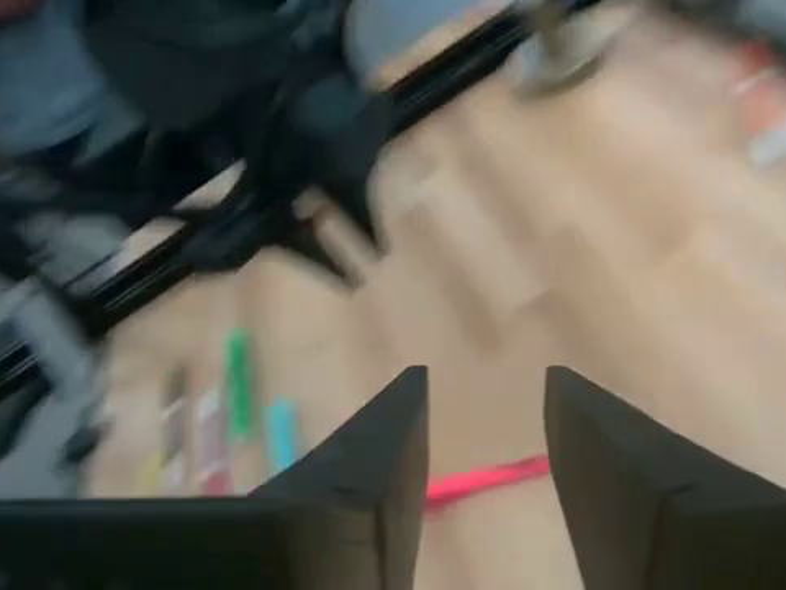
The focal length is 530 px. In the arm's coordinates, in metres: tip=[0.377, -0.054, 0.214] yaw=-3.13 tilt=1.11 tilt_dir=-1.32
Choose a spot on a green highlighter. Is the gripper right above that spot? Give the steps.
Green highlighter: pixel (238, 349)
Spot straight below the gripper: below the image
Error right in the image ≈ -0.324 m
Error up in the image ≈ 0.231 m
Image right, in the arm's axes = (cos(yaw), sin(yaw)) = (cos(-3.13), sin(-3.13)) = (-1.000, -0.012)
Image up, in the arm's axes = (-sin(yaw), cos(yaw)) = (0.012, -1.000)
Move = error right * image right + error up * image up = -0.324 * (-1.000, -0.012) + 0.231 * (0.012, -1.000) = (0.327, -0.227) m
Target = tip + move = (0.377, -0.054) + (0.327, -0.227) = (0.704, -0.281) m
Length of the move = sqrt(0.327^2 + (-0.227)^2) = 0.398 m
Lined up (within 0.02 m)? 0.398 >= 0.02, so no
